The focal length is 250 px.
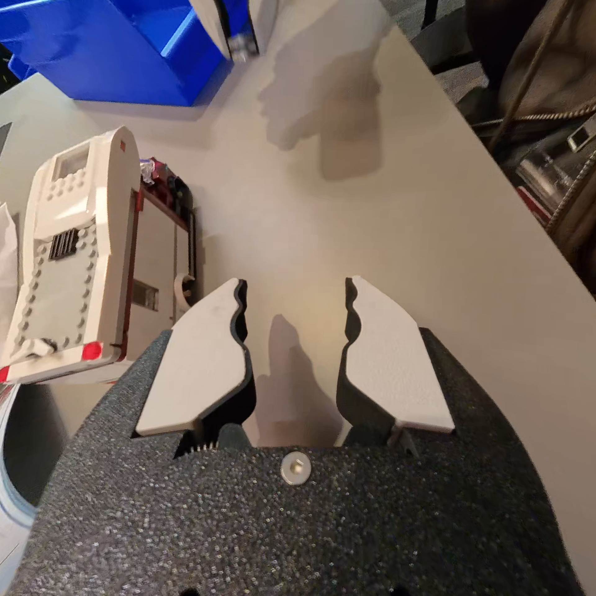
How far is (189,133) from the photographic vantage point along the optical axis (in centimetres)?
27.6

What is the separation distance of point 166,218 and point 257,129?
0.134 m

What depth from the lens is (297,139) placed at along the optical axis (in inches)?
8.93

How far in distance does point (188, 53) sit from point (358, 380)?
1.158ft

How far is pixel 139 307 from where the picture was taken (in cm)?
14.6

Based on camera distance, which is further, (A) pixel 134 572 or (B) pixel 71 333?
(B) pixel 71 333

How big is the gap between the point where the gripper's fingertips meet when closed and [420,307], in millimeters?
78

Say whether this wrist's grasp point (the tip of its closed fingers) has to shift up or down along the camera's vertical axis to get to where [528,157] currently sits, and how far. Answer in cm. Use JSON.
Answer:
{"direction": "up", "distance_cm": 8.6}

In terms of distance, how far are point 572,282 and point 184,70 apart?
14.59 inches

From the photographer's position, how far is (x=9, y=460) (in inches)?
7.84

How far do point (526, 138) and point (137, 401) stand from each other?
26.9 centimetres

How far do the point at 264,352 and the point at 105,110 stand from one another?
422 mm

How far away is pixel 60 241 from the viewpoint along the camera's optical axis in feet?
0.480

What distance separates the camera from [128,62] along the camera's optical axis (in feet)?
0.844

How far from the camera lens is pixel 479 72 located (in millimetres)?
418

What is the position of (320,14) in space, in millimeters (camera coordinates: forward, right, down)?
(276, 25, -314)

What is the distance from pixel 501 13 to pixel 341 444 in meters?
0.350

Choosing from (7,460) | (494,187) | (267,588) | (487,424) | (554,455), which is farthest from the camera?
(7,460)

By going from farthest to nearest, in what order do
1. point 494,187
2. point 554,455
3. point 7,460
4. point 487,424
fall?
point 7,460 → point 494,187 → point 554,455 → point 487,424

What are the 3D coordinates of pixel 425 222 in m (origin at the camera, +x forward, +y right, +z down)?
(0.169, 0.086, -0.051)

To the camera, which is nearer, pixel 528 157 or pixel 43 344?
pixel 43 344

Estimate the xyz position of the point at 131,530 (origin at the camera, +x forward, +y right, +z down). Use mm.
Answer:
(42, -28, 39)

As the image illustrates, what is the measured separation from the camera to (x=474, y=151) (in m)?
0.175

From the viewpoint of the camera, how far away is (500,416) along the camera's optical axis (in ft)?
0.206

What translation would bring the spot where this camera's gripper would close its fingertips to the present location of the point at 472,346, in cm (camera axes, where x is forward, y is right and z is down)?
(-0.5, 9.8, 3.7)

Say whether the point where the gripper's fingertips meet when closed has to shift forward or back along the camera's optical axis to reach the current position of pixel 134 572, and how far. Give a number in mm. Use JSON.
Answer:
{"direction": "back", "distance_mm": 106}

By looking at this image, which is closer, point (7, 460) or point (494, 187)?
point (494, 187)
